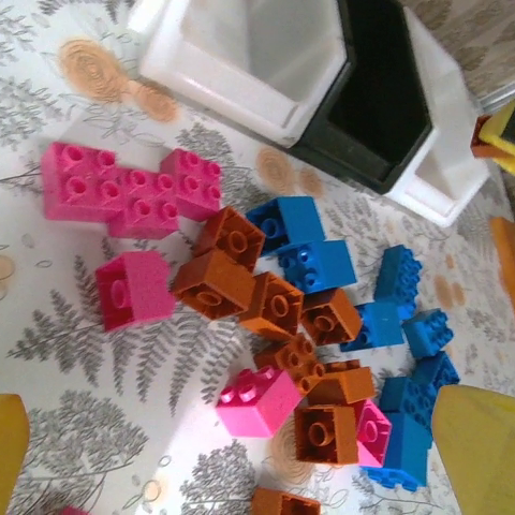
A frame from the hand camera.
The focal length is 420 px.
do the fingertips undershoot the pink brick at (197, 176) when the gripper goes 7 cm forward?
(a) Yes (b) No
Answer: (a)
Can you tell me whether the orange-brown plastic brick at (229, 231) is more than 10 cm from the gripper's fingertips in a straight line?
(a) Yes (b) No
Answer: (a)
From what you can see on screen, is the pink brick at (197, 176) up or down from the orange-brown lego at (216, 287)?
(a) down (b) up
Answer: (b)
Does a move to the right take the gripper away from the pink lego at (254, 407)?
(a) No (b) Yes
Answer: (a)
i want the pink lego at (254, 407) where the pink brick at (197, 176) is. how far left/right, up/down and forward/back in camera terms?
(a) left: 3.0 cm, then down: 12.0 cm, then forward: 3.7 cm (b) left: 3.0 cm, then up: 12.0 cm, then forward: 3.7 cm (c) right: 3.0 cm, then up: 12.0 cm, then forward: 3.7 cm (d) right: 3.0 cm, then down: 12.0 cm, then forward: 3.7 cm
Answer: (b)
